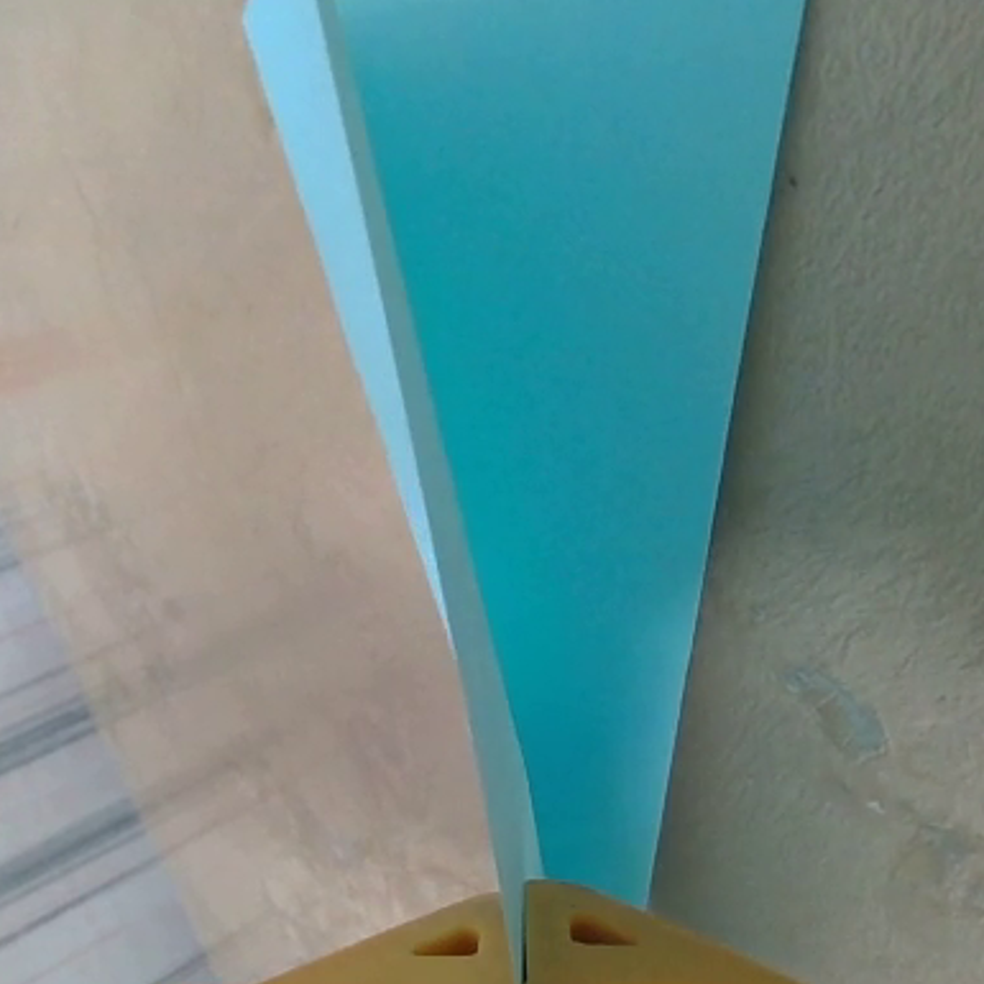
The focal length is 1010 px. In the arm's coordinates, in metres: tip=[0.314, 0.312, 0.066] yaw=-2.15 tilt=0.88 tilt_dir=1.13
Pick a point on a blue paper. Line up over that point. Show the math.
Blue paper: at (532, 149)
Going straight down, the gripper lands at: (866, 701)
Error right in the picture ≈ -0.052 m
Error up in the picture ≈ 0.056 m
Picture right, in the arm's axes = (cos(yaw), sin(yaw)) = (cos(-2.15), sin(-2.15)) = (-0.547, -0.837)
Picture up, in the arm's axes = (-sin(yaw), cos(yaw)) = (0.837, -0.547)
Move = error right × picture right + error up × picture up = -0.052 × (-0.547, -0.837) + 0.056 × (0.837, -0.547) = (0.075, 0.013) m
Goal = tip + move = (0.314, 0.312) + (0.075, 0.013) = (0.389, 0.325) m
Distance to move = √(0.075² + 0.013²) = 0.076 m
Lined up before the move (within 0.02 m)? 0.076 ≥ 0.02, so no
